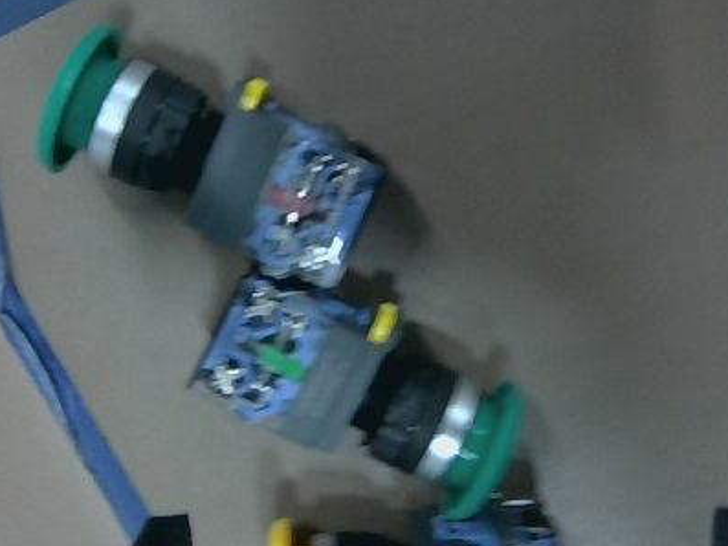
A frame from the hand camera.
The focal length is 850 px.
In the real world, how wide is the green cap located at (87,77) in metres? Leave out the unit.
0.011
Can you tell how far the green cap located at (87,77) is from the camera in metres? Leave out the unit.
0.195
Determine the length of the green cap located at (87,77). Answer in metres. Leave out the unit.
0.036
